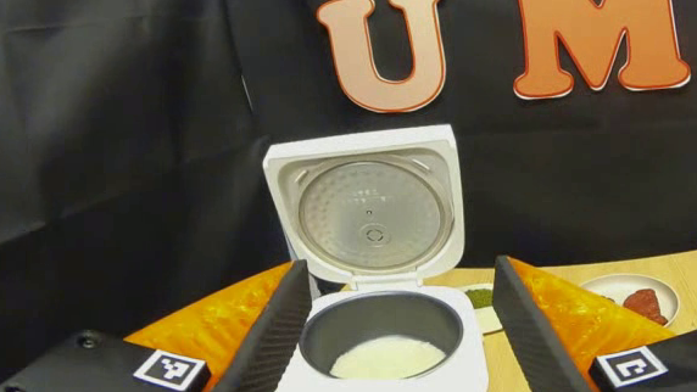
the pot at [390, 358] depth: 555 mm
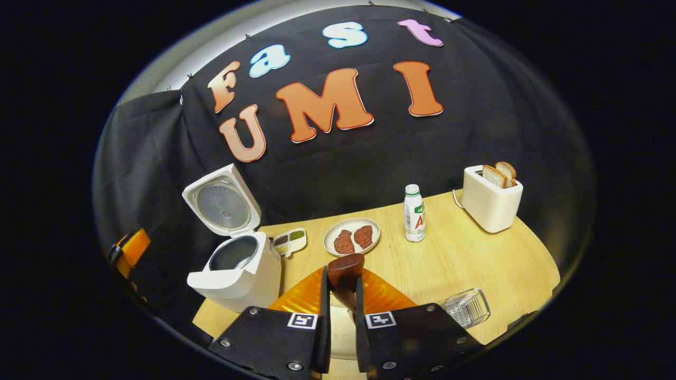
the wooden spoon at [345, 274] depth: 111 mm
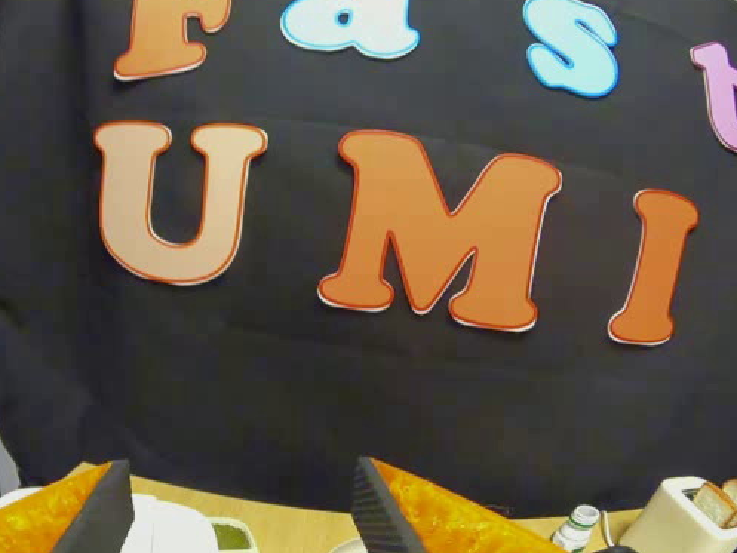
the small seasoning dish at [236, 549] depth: 554 mm
